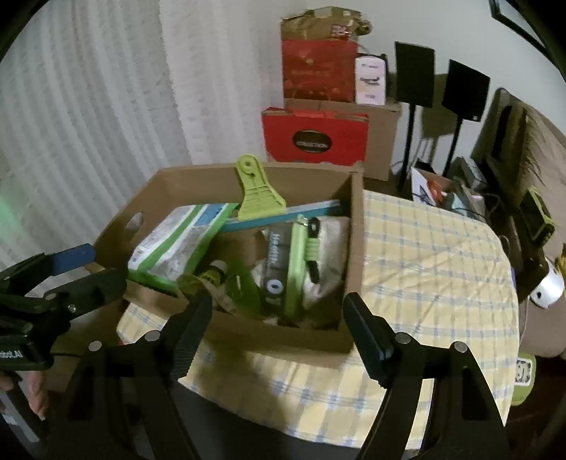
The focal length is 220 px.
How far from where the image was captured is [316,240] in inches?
8.44

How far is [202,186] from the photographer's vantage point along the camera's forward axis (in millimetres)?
364

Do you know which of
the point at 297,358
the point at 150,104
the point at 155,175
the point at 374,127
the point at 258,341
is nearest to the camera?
the point at 258,341

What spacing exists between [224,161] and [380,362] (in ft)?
1.61

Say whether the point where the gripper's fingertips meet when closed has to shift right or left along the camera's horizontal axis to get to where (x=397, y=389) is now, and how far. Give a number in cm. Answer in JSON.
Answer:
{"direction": "right", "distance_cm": 3.5}

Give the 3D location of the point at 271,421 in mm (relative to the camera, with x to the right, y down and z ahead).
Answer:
(-6, 188, 159)

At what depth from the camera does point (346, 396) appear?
0.557 feet

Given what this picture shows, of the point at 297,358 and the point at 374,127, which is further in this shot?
the point at 374,127

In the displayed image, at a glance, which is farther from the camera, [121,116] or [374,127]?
[374,127]

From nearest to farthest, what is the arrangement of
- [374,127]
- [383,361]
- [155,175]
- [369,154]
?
[383,361] → [155,175] → [374,127] → [369,154]

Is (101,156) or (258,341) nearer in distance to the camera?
(258,341)

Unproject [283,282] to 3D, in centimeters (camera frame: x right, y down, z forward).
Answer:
(0.6, 5.0, 22.4)

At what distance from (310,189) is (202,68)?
0.30 metres

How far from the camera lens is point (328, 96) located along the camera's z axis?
0.56 m

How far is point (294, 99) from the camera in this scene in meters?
0.60

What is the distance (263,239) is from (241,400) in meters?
0.22

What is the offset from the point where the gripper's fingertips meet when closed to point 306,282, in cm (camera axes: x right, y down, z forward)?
(2.9, 1.2, 8.6)

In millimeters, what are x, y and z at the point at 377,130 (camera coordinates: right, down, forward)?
(310, -321, 568)

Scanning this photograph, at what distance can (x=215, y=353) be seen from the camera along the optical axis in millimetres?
216

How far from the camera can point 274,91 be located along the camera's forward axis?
1.918 ft

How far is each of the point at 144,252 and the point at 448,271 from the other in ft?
1.46

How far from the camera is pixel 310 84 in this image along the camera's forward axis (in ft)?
1.81

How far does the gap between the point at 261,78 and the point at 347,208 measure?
0.53 m

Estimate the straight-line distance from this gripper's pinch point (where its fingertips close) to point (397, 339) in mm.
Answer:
76

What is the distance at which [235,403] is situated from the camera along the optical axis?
0.574 feet

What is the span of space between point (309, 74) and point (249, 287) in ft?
2.07

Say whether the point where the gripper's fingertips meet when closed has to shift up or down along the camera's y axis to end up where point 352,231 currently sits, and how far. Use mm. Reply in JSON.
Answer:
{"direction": "up", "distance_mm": 39}
